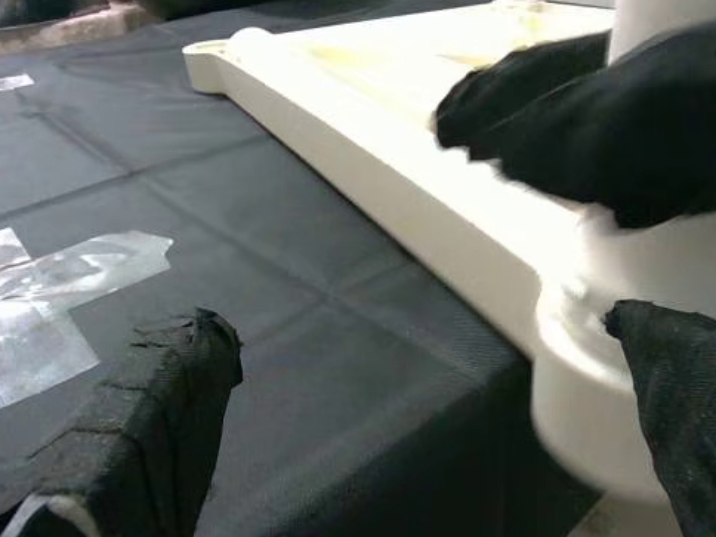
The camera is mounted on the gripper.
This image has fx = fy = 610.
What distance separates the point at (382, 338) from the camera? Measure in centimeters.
22 cm

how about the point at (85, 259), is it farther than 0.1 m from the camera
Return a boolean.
True

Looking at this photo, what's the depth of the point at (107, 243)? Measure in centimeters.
30 cm

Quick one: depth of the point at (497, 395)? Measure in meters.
0.20 m

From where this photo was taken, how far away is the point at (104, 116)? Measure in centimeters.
50 cm

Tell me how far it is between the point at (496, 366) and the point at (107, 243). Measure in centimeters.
20 cm

